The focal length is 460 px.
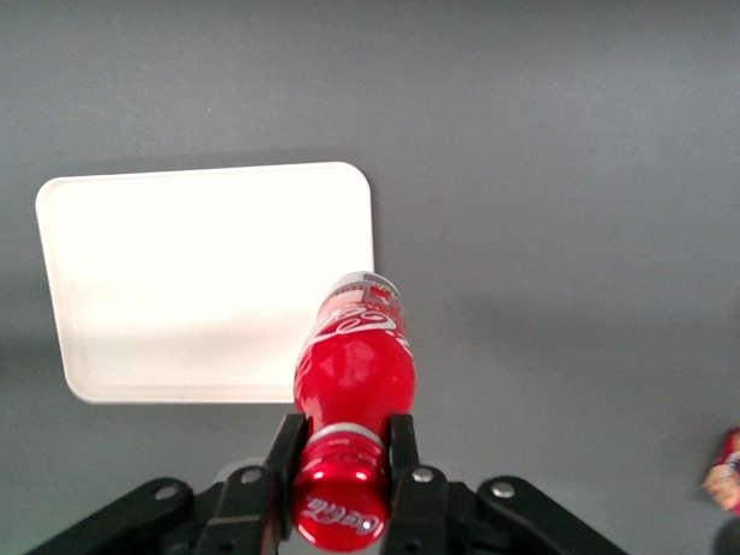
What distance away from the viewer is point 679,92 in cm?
45.5

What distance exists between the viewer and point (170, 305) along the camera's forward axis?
1.725 feet

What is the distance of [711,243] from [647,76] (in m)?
0.186

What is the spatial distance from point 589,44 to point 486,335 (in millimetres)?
312

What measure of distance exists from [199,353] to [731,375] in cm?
59.3

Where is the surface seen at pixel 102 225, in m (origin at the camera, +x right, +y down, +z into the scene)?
(-0.300, -0.058, 0.516)

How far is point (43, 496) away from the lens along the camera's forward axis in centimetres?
58.5

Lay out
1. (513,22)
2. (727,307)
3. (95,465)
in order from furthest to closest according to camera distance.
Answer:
(95,465), (727,307), (513,22)

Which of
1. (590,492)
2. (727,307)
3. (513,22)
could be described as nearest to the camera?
(513,22)

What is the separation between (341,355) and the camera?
0.168 metres

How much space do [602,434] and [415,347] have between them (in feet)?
0.776

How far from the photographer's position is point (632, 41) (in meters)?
0.450

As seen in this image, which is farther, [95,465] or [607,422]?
[95,465]

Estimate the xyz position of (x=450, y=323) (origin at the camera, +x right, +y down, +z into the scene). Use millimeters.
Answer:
(89, 50, 510)

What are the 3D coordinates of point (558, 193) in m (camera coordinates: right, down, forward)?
(0.196, -0.087, 0.479)

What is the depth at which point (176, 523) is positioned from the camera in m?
0.099

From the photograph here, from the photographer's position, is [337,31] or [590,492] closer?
[337,31]

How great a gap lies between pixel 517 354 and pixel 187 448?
0.408 metres

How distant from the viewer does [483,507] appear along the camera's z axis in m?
0.102

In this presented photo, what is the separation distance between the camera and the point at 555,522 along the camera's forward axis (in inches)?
3.54

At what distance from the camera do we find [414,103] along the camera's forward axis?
0.474m

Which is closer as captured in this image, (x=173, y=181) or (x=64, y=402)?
(x=173, y=181)

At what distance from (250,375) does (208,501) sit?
0.444 metres
